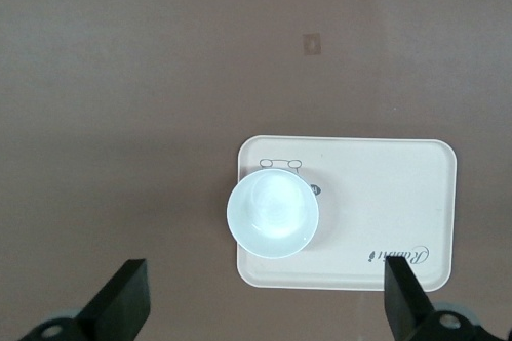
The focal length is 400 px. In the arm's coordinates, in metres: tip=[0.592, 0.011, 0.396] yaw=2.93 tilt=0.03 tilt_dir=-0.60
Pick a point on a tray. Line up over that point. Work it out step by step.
Tray: pixel (385, 192)
Spot straight below the gripper: (295, 137)
Error right in the picture ≈ 0.125 m
Error up in the picture ≈ -0.081 m
Picture right, in the arm's axes = (cos(yaw), sin(yaw)) = (cos(2.93), sin(2.93)) = (-0.978, 0.210)
Picture up, in the arm's axes = (-sin(yaw), cos(yaw)) = (-0.210, -0.978)
Move = error right · picture right + error up · picture up = 0.125 · (-0.978, 0.210) + (-0.081) · (-0.210, -0.978) = (-0.105, 0.105) m
New position = tip + move = (0.592, 0.011) + (-0.105, 0.105) = (0.487, 0.116) m
Distance to move = √((-0.105)² + 0.105²) = 0.148 m
Lined up before the move (within 0.02 m)? 0.148 ≥ 0.02, so no
